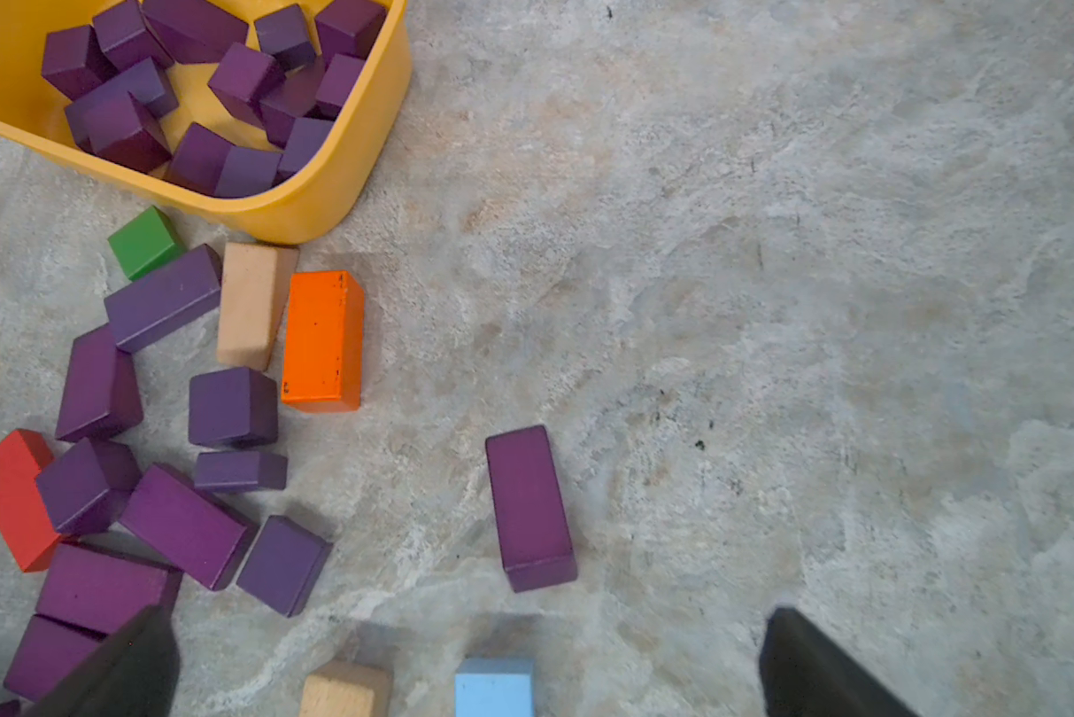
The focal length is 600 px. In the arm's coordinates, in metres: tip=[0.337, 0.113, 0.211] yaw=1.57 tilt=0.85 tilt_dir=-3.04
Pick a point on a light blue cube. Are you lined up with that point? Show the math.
Light blue cube: pixel (493, 681)
Going straight down, the gripper lands at: (535, 586)
Offset right in the image ≈ -0.017 m
Offset up in the image ≈ -0.033 m
Image right, in the arm's axes = (cos(yaw), sin(yaw)) = (cos(1.57), sin(1.57)) = (0.001, 1.000)
Image up, in the arm's axes = (-sin(yaw), cos(yaw)) = (-1.000, 0.001)
Move = offset right × image right + offset up × image up = -0.017 × (0.001, 1.000) + (-0.033) × (-1.000, 0.001) = (0.033, -0.017) m
New position = tip + move = (0.337, 0.113) + (0.033, -0.017) = (0.370, 0.096) m
Distance to move = √(0.033² + (-0.017)²) = 0.037 m
Lined up (within 0.02 m)? 0.037 ≥ 0.02, so no
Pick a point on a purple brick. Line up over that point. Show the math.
Purple brick: pixel (204, 537)
Going straight down, the gripper lands at: (535, 586)
Offset right in the image ≈ -0.158 m
Offset up in the image ≈ 0.019 m
Image right, in the arm's axes = (cos(yaw), sin(yaw)) = (cos(1.57), sin(1.57)) = (0.001, 1.000)
Image up, in the arm's axes = (-sin(yaw), cos(yaw)) = (-1.000, 0.001)
Move = offset right × image right + offset up × image up = -0.158 × (0.001, 1.000) + 0.019 × (-1.000, 0.001) = (-0.019, -0.158) m
New position = tip + move = (0.337, 0.113) + (-0.019, -0.158) = (0.318, -0.045) m
Distance to move = √((-0.019)² + (-0.158)²) = 0.159 m
Lined up already (within 0.02 m)? 0.159 ≥ 0.02, so no
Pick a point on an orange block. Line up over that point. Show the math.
Orange block: pixel (328, 301)
Going straight down, the gripper lands at: (535, 586)
Offset right in the image ≈ -0.099 m
Offset up in the image ≈ 0.121 m
Image right, in the arm's axes = (cos(yaw), sin(yaw)) = (cos(1.57), sin(1.57)) = (0.001, 1.000)
Image up, in the arm's axes = (-sin(yaw), cos(yaw)) = (-1.000, 0.001)
Move = offset right × image right + offset up × image up = -0.099 × (0.001, 1.000) + 0.121 × (-1.000, 0.001) = (-0.121, -0.099) m
New position = tip + move = (0.337, 0.113) + (-0.121, -0.099) = (0.216, 0.014) m
Distance to move = √((-0.121)² + (-0.099)²) = 0.156 m
Lined up already (within 0.02 m)? 0.156 ≥ 0.02, so no
